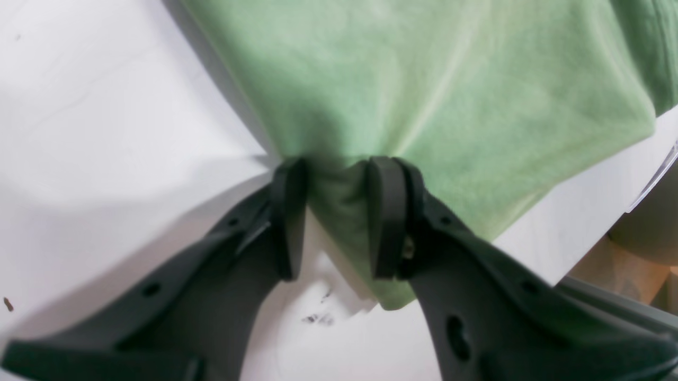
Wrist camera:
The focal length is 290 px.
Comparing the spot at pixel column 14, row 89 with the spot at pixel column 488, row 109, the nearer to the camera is the spot at pixel column 14, row 89.
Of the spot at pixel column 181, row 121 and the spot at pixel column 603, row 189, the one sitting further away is the spot at pixel column 603, row 189.
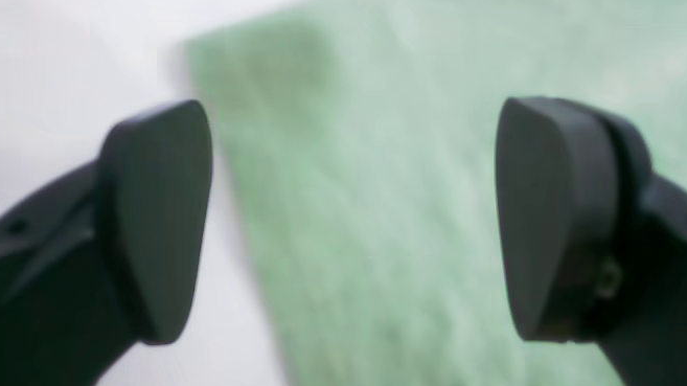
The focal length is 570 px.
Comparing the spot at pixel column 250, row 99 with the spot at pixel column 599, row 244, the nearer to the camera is the spot at pixel column 599, row 244.
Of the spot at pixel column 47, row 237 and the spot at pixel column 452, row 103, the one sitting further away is the spot at pixel column 452, row 103.
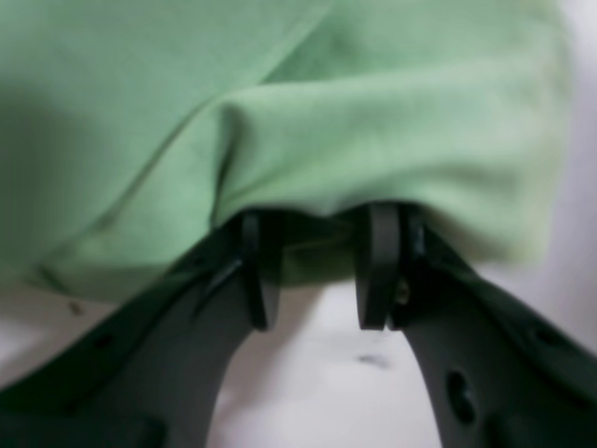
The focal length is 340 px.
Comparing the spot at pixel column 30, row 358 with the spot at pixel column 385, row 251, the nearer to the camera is the spot at pixel column 385, row 251.
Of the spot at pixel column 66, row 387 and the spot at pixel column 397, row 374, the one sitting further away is the spot at pixel column 397, row 374.
